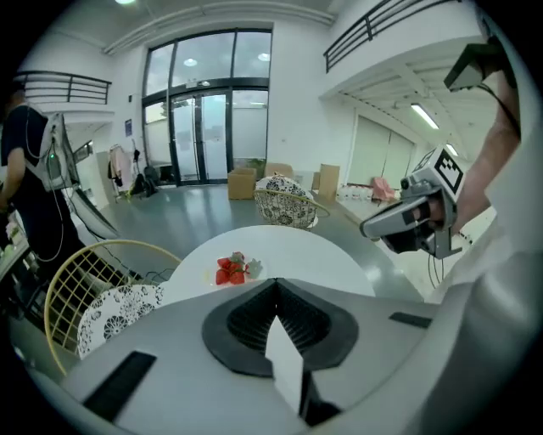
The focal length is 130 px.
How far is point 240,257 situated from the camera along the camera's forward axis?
1.036 feet

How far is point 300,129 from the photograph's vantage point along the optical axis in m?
2.804

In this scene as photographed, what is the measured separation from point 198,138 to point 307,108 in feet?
9.543

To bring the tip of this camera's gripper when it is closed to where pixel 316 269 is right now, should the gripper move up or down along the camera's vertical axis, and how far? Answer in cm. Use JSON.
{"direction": "down", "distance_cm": 8.1}

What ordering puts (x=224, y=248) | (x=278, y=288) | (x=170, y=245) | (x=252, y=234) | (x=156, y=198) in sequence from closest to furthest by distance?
(x=278, y=288) < (x=224, y=248) < (x=252, y=234) < (x=170, y=245) < (x=156, y=198)

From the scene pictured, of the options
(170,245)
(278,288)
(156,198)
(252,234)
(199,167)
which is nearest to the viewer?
(278,288)

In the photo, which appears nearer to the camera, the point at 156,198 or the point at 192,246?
the point at 192,246

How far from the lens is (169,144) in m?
2.634

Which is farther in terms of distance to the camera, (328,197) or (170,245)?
(328,197)

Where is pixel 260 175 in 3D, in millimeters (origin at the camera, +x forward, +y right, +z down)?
(3090, -321, -1046)

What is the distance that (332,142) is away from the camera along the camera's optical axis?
300.2 centimetres

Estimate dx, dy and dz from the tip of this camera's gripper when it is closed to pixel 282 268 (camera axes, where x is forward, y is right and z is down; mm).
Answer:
(198, 17, 76)

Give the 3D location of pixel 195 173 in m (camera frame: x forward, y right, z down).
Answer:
(3.244, -2.218, -1.253)

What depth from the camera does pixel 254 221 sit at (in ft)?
6.713

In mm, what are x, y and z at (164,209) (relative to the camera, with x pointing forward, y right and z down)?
(2147, -2214, -162)

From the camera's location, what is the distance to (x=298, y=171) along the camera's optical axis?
3.187 m

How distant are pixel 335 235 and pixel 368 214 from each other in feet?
6.043

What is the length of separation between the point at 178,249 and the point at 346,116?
4672 millimetres

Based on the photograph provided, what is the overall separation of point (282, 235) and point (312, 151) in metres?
3.361

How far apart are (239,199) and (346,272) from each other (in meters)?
2.474

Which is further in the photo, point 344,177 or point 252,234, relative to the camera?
point 344,177

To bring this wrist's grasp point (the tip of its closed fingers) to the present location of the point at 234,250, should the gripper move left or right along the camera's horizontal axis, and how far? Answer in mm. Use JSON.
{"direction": "left", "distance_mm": 119}

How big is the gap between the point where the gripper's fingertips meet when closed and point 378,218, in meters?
0.163

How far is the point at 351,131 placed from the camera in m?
2.877

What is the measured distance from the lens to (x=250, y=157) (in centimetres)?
322.7

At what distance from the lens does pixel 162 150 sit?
2727 millimetres

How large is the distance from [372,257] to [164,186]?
512.9 cm
